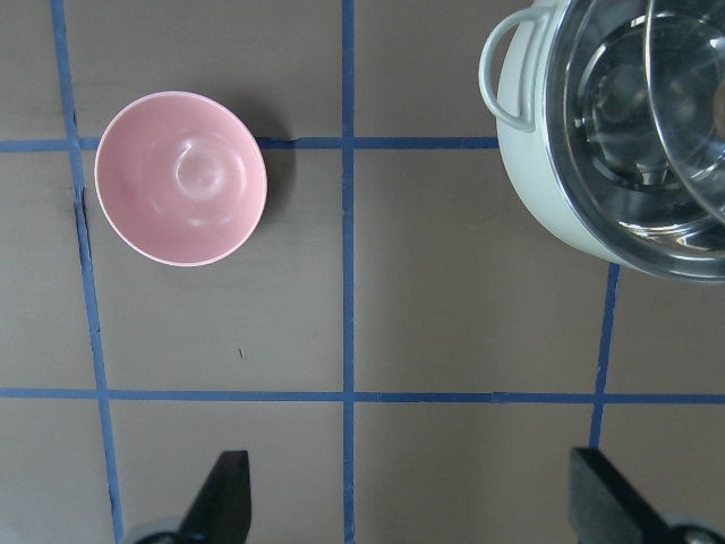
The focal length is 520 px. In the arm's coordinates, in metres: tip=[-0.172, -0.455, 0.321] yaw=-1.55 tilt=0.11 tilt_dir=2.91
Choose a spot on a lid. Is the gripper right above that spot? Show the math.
Lid: at (685, 28)
Going straight down, the gripper lands at: (389, 261)
Error right in the image: about 0.219 m
Error up in the image: about 0.182 m
Image right, in the arm's axes = (cos(yaw), sin(yaw)) = (cos(-1.55), sin(-1.55)) = (0.021, -1.000)
Image up, in the arm's axes = (-sin(yaw), cos(yaw)) = (1.000, 0.021)
Move = error right * image right + error up * image up = 0.219 * (0.021, -1.000) + 0.182 * (1.000, 0.021) = (0.187, -0.215) m
Target = tip + move = (-0.172, -0.455) + (0.187, -0.215) = (0.015, -0.670) m
Distance to move = sqrt(0.187^2 + (-0.215)^2) = 0.285 m
Lined up (within 0.02 m)? 0.285 >= 0.02, so no
